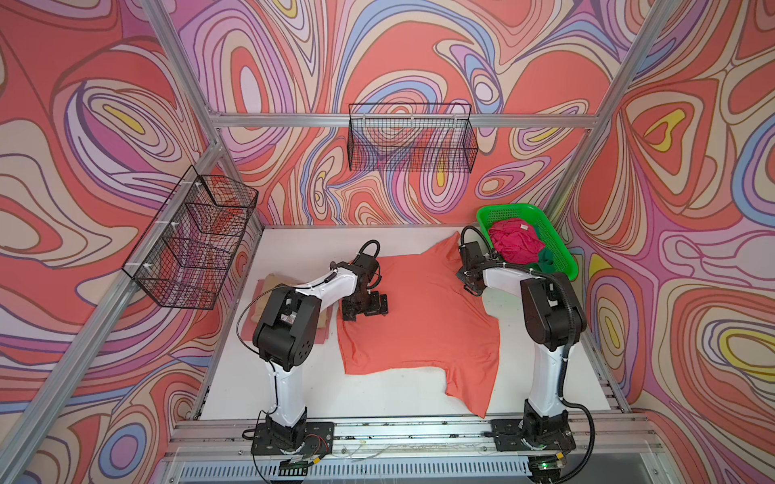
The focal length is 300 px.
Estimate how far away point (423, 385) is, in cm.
84.1
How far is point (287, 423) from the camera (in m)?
0.62
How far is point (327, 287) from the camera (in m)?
0.61
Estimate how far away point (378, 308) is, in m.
0.86
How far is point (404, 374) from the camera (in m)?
0.85
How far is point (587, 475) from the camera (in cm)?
69.3
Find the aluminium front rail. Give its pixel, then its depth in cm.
(594, 435), 70.4 cm
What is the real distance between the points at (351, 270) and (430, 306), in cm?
38.3
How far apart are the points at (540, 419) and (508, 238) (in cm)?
62.3
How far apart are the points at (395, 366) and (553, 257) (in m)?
0.70
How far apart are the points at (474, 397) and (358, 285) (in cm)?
44.8
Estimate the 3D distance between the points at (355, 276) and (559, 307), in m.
0.43
